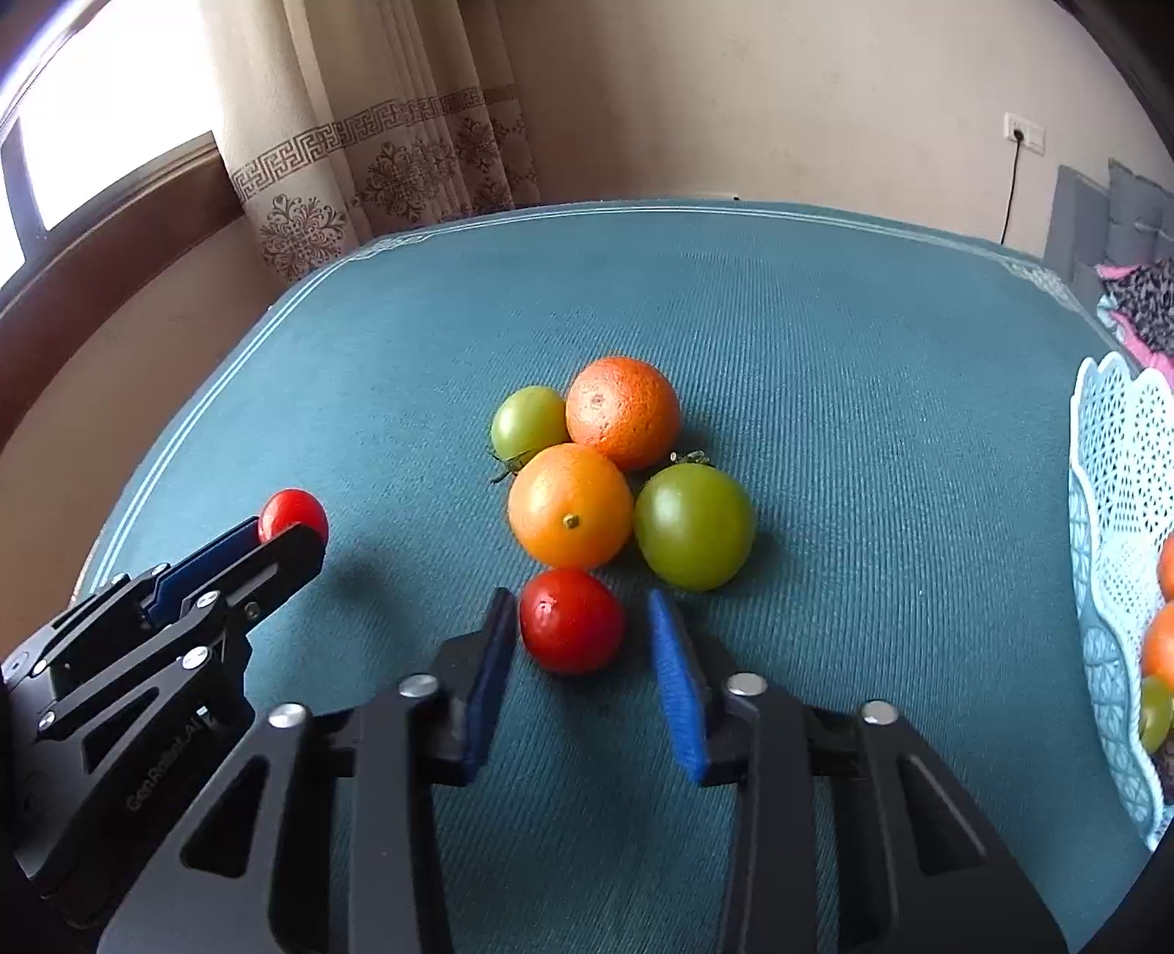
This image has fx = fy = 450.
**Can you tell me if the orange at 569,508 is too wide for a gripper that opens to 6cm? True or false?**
false

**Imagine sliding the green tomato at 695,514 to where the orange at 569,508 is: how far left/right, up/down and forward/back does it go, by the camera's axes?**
3.1cm to the left, then 0.2cm up, then 0.3cm forward

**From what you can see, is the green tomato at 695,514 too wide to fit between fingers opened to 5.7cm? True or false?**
false

